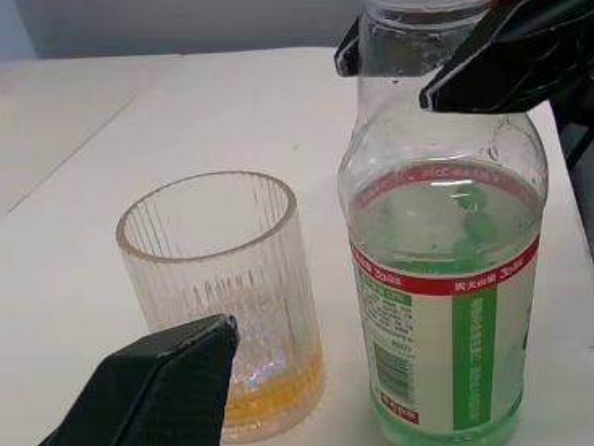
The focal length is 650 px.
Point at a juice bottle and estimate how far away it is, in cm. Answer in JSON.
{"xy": [443, 191], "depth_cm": 18.0}
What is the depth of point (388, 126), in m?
0.176
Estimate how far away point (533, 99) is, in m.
0.161
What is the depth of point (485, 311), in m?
0.204
